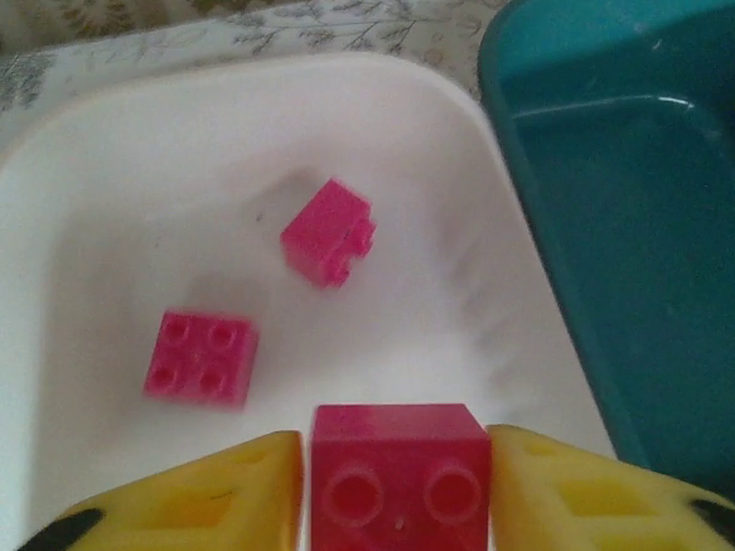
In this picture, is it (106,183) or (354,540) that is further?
(106,183)

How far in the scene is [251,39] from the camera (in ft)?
0.833

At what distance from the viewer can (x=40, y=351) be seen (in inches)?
5.93

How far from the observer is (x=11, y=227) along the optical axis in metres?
0.149

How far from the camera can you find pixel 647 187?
9.01 inches

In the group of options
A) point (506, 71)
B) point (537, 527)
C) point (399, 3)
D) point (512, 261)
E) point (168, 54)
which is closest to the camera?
point (537, 527)

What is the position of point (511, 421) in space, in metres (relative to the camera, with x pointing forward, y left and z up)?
(0.177, -0.053, -0.053)

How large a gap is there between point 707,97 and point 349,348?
0.701 feet

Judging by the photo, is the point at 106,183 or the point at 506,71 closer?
the point at 106,183

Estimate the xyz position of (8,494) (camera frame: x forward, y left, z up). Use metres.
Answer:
(0.127, 0.091, -0.056)

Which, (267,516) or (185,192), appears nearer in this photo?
(267,516)

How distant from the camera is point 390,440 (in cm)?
7.9

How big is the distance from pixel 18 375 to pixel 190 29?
193 mm

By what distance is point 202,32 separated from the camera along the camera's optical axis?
0.254 m

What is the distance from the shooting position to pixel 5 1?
0.775 ft

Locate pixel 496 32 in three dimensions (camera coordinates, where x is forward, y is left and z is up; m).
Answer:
(0.171, -0.046, 0.086)

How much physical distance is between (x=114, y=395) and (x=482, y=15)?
25.9 cm

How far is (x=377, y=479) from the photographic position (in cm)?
7.9

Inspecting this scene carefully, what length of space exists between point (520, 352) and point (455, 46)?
0.177m

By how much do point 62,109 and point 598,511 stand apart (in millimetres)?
178

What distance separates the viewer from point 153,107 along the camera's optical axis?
16.5cm

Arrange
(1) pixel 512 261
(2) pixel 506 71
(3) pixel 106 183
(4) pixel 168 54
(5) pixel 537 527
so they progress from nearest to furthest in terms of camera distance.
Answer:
(5) pixel 537 527, (1) pixel 512 261, (3) pixel 106 183, (2) pixel 506 71, (4) pixel 168 54

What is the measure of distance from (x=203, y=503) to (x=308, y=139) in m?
0.146
